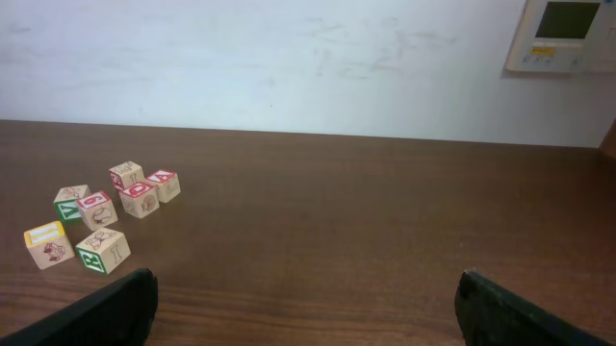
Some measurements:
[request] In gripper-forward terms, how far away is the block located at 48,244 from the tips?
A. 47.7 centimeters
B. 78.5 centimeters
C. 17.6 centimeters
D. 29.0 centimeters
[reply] C. 17.6 centimeters
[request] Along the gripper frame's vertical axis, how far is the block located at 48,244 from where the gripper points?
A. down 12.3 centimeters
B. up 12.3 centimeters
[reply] A. down 12.3 centimeters
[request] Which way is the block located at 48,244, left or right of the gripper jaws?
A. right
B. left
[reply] B. left
